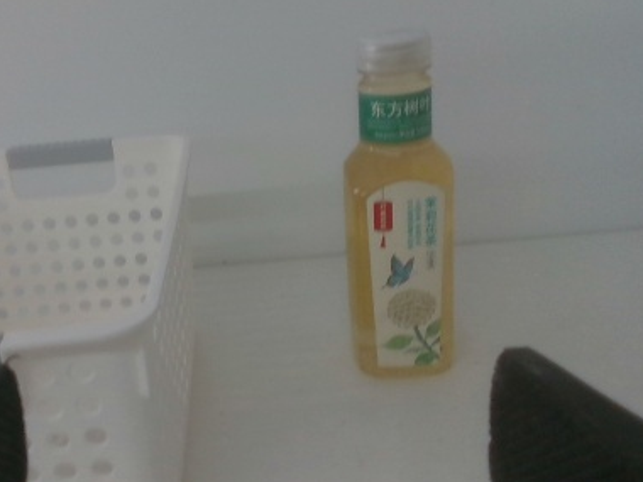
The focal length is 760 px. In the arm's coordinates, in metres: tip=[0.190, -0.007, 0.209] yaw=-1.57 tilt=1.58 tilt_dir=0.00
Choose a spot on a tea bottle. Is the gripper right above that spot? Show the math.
Tea bottle: pixel (398, 215)
Spot straight below the gripper: below the picture
Gap right in the picture ~ 0.079 m
Gap up in the picture ~ 0.283 m
Picture right, in the arm's axes = (cos(yaw), sin(yaw)) = (cos(-1.57), sin(-1.57)) = (0.001, -1.000)
Picture up, in the arm's axes = (-sin(yaw), cos(yaw)) = (1.000, 0.001)
Move = gap right * picture right + gap up * picture up = 0.079 * (0.001, -1.000) + 0.283 * (1.000, 0.001) = (0.283, -0.079) m
New position = tip + move = (0.190, -0.007) + (0.283, -0.079) = (0.473, -0.086) m
Length of the move = sqrt(0.283**2 + (-0.079)**2) = 0.294 m
Lined up (within 0.02 m)? 0.294 >= 0.02, so no
